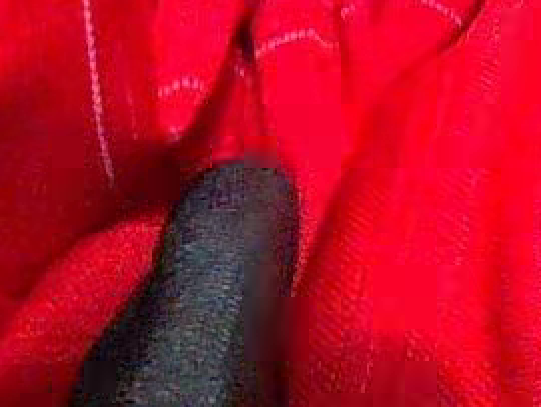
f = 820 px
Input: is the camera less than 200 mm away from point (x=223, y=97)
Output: yes
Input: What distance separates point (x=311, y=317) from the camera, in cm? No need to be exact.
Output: ~8 cm
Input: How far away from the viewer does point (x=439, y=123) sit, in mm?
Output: ~88 mm
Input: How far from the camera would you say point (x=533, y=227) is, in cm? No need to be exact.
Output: ~8 cm
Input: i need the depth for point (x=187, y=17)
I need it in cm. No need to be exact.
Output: ~10 cm
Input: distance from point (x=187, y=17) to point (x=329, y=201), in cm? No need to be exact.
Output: ~3 cm
